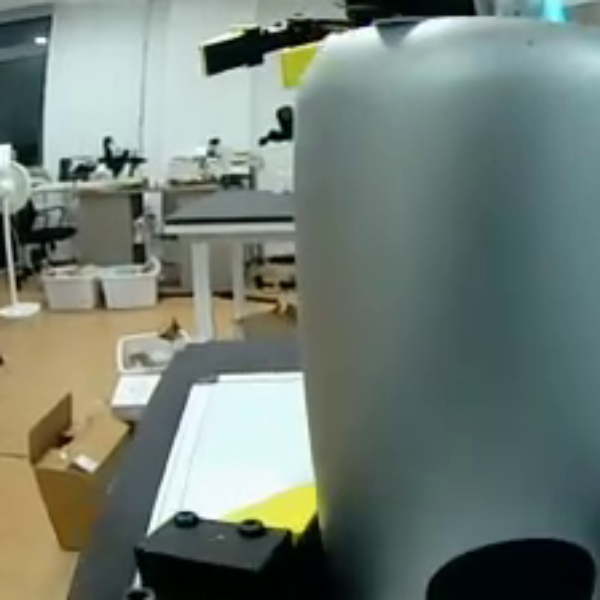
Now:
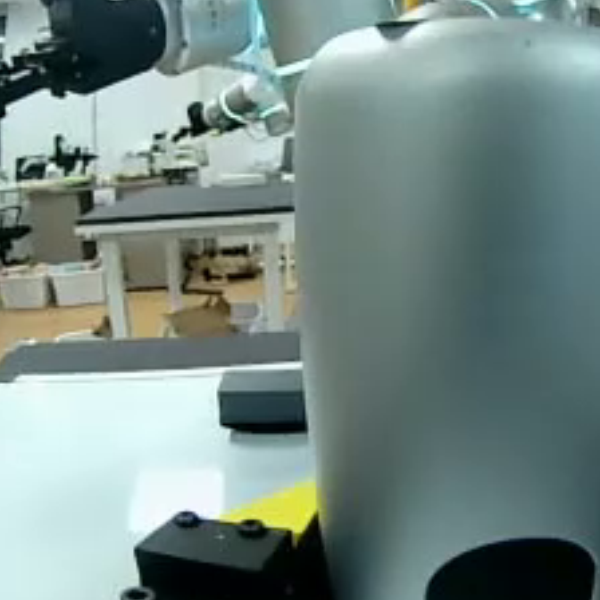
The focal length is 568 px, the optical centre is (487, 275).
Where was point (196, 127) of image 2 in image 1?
[287, 130]
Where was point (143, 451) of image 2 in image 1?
hidden
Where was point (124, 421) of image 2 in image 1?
hidden
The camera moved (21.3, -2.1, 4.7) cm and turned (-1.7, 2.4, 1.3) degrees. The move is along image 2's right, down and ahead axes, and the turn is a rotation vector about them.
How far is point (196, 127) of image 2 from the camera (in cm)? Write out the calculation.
Match in image 1: (287, 130)
Lens distortion: too large to triangulate
Depth by eye ~ 163.5 cm
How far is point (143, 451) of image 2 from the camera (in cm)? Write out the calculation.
Match in image 1: hidden, so can't triangulate
Depth by eye ~ 35.3 cm
